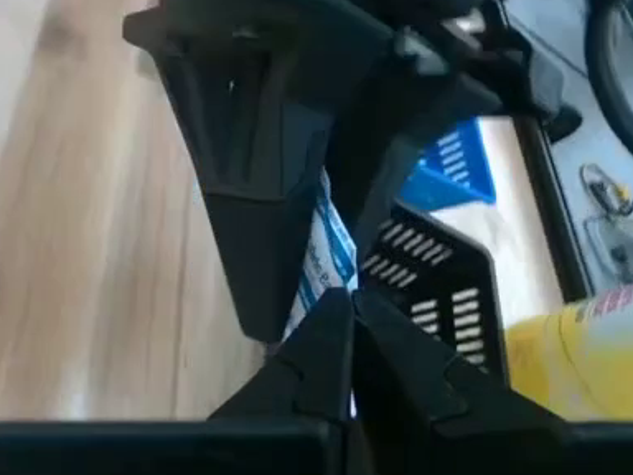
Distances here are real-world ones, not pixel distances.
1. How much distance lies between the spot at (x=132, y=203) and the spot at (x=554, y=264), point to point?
Approximately 35.4 cm
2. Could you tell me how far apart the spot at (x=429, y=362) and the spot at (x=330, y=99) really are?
Approximately 6.5 cm
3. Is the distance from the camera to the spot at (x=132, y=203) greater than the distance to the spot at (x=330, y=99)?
Yes
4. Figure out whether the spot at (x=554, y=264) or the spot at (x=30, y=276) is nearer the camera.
The spot at (x=30, y=276)
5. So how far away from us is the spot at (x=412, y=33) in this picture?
Approximately 13.5 cm
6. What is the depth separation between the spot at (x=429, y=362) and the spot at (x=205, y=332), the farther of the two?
Approximately 14.4 cm
